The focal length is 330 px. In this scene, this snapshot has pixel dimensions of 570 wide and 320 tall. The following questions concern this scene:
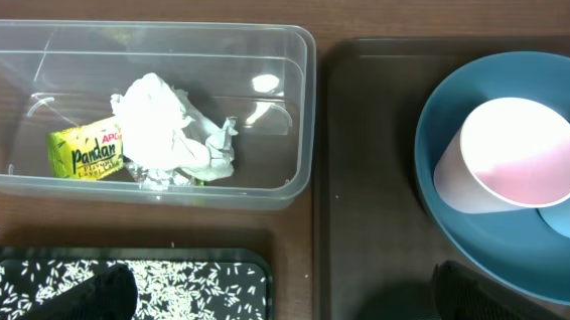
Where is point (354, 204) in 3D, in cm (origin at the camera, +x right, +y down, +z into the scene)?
(6.2, 4.0, 29.3)

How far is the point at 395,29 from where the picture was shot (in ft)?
1.171

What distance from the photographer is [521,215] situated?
280 mm

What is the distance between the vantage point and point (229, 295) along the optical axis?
272mm

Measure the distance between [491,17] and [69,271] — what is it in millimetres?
491

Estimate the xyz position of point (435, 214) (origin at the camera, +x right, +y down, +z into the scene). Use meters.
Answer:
(0.111, 0.041, 0.242)

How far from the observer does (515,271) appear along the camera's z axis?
0.254m

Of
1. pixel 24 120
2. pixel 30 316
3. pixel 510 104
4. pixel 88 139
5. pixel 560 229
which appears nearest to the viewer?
pixel 30 316

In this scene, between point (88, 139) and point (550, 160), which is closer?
point (550, 160)

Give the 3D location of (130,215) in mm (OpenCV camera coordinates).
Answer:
(-144, 52, 302)

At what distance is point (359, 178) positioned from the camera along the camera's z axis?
0.301m

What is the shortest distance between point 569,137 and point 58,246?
1.366 feet

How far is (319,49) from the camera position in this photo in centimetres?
35.1

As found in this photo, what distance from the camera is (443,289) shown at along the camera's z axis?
0.089 metres

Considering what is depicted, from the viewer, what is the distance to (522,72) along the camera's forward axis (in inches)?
11.52

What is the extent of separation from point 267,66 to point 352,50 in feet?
0.357

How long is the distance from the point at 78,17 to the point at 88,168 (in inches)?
8.12

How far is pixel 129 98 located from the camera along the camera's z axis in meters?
0.270

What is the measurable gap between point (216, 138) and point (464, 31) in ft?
0.951

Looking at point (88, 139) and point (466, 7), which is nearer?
point (88, 139)

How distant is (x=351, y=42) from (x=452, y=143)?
6.22 inches

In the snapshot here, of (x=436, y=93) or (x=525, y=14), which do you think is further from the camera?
(x=525, y=14)

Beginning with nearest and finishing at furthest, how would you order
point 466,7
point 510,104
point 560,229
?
1. point 510,104
2. point 560,229
3. point 466,7
